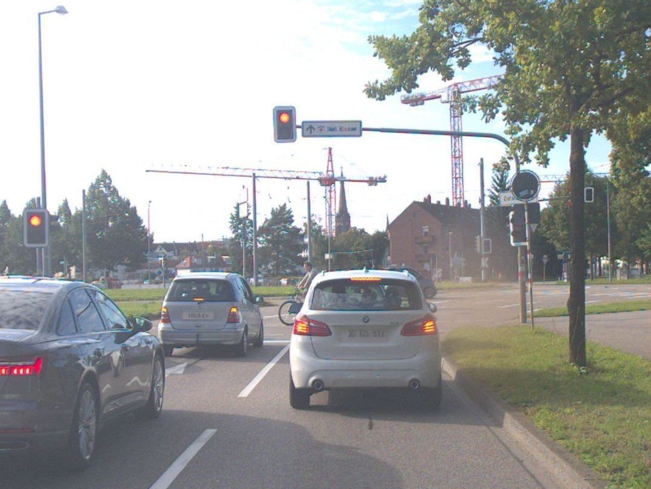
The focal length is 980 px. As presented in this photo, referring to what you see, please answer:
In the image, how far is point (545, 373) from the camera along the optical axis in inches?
501

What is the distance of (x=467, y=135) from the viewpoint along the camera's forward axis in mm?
28855

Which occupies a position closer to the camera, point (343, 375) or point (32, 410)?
point (32, 410)

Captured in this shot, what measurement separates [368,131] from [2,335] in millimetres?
22573

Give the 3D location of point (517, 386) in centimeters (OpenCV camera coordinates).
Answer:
(225, 157, 1132)

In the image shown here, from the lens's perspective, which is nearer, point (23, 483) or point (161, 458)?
point (23, 483)

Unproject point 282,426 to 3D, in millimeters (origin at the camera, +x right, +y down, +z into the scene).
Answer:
(-440, 1776, 10019)

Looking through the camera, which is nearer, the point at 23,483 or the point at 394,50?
the point at 23,483

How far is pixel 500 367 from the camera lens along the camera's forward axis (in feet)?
45.8

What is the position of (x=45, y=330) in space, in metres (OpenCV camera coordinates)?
(-2.08, 0.61, 7.38)

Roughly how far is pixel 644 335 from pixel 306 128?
12.5 metres

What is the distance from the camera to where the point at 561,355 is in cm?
1543

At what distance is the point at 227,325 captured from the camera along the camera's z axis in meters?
18.5

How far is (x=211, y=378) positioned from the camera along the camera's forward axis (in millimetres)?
14938

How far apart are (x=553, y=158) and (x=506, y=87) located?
3.49 meters

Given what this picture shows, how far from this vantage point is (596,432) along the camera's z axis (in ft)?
27.1

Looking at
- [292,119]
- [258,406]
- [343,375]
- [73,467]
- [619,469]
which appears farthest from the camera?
[292,119]

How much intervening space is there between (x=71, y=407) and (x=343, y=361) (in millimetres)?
4311

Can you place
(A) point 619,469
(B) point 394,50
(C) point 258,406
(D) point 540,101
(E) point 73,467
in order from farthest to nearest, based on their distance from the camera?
(B) point 394,50, (D) point 540,101, (C) point 258,406, (E) point 73,467, (A) point 619,469

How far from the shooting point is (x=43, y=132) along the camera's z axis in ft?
106

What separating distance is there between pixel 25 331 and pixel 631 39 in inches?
318

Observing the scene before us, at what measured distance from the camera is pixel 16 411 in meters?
6.81

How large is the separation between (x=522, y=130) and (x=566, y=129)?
179 cm
